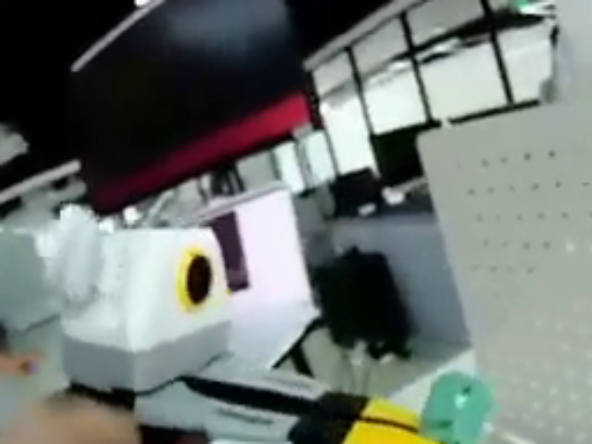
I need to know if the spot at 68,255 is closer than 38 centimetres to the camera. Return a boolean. true
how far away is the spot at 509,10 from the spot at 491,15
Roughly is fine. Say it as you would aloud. twenty centimetres
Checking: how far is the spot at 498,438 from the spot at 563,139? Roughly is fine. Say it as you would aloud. thirty-eight centimetres
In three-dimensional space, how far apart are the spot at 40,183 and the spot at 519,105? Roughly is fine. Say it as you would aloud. four hundred ninety-four centimetres
